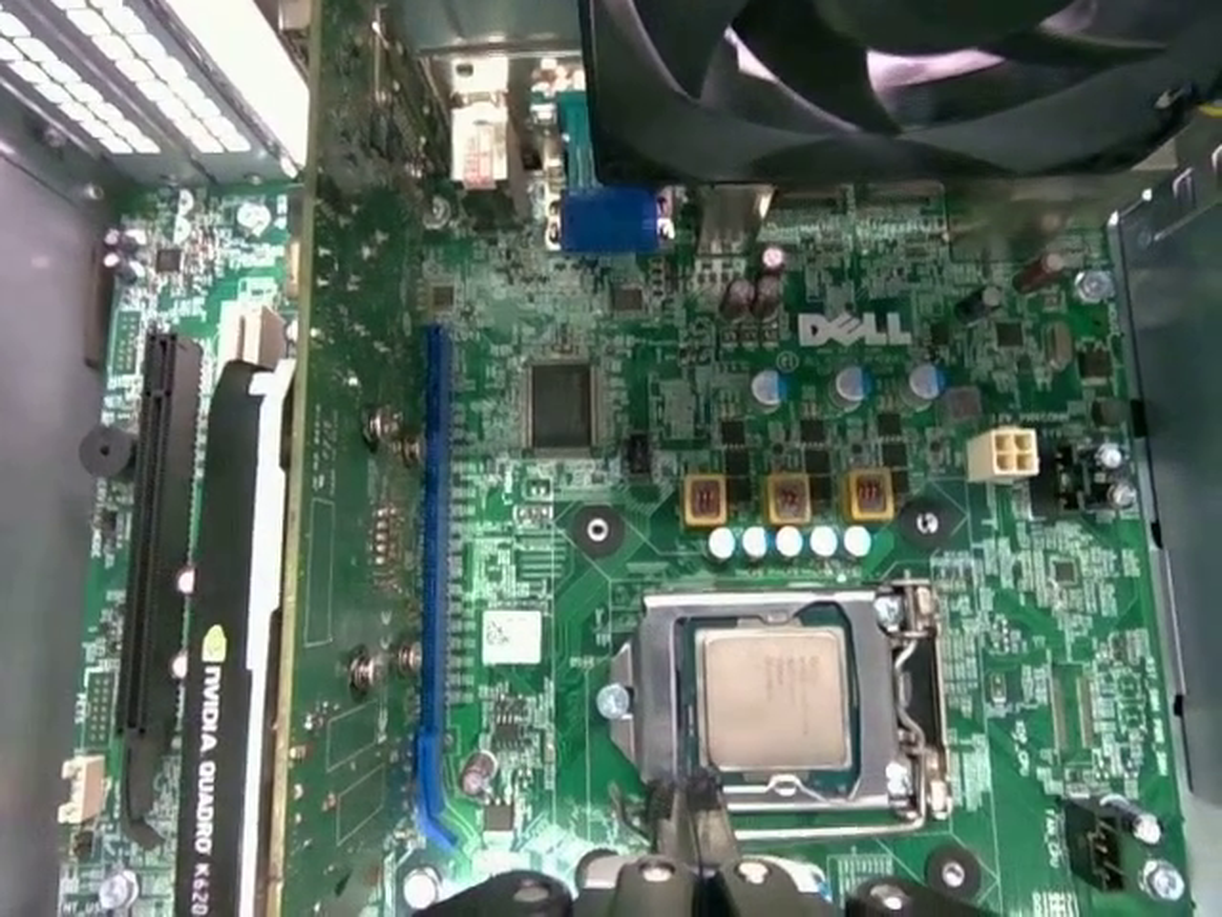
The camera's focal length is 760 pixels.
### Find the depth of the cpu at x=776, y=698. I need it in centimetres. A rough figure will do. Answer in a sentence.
That's 16 centimeters.

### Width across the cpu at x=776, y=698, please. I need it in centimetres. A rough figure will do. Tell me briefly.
About 3 centimeters.

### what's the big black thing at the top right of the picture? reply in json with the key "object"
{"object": "cooling fan"}

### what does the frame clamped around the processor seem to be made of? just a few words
shiny silver metal

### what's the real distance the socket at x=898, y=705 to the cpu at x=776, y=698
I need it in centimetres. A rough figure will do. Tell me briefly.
Looks like 3 centimeters.

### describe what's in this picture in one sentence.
it's a view inside an open dell computer, with a green motherboard, an exposed processor, an nvidia quadro graphics card on the left and a black fan at the top, while gripper fingers poke in from the bottom.

